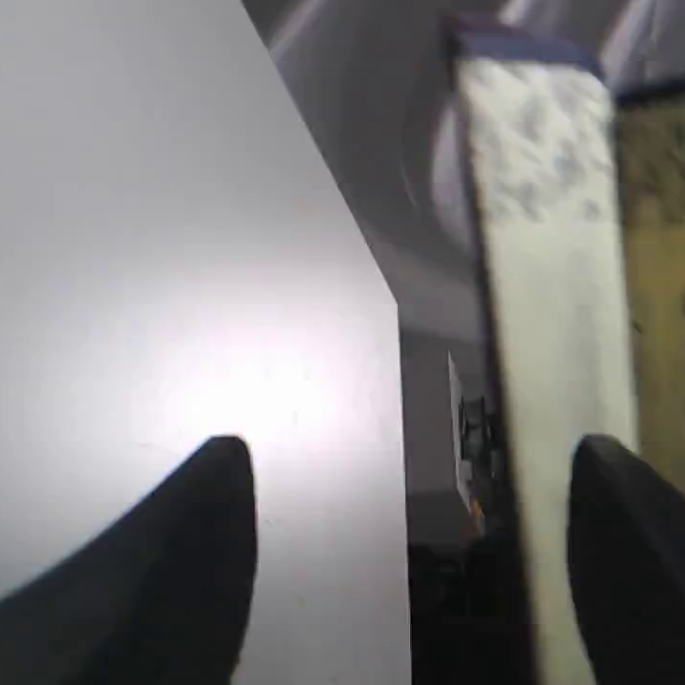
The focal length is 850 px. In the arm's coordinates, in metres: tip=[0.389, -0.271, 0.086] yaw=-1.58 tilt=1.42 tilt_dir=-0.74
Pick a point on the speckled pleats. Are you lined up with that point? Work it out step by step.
Speckled pleats: pixel (557, 284)
Spot straight below the gripper: left of the image
Offset right in the image ≈ 0.006 m
Offset up in the image ≈ 0.035 m
Image right, in the arm's axes = (cos(yaw), sin(yaw)) = (cos(-1.58), sin(-1.58)) = (-0.009, -1.000)
Image up, in the arm's axes = (-sin(yaw), cos(yaw)) = (1.000, -0.009)
Move = offset right · image right + offset up · image up = 0.006 · (-0.009, -1.000) + 0.035 · (1.000, -0.009) = (0.035, -0.006) m
Goal = tip + move = (0.389, -0.271) + (0.035, -0.006) = (0.424, -0.277) m
Distance to move = √(0.035² + (-0.006)²) = 0.036 m
Lined up (within 0.02 m)? 0.036 ≥ 0.02, so no
